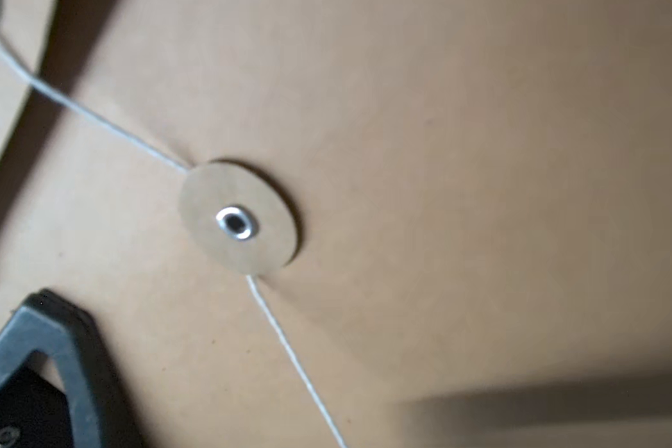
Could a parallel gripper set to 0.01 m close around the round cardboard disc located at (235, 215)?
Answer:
no
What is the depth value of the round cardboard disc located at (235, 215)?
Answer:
roughly 7.4 cm
